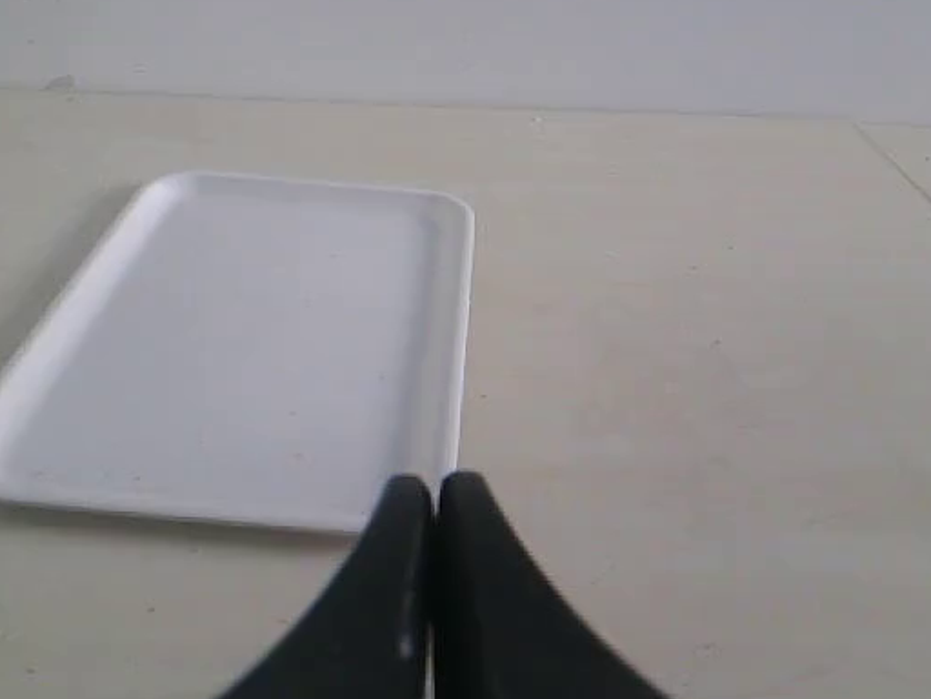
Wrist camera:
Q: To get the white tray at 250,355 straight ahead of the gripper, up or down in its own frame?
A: down
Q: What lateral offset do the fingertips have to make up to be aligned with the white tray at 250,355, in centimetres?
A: 8.5 left
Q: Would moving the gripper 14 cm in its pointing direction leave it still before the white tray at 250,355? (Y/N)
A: Y
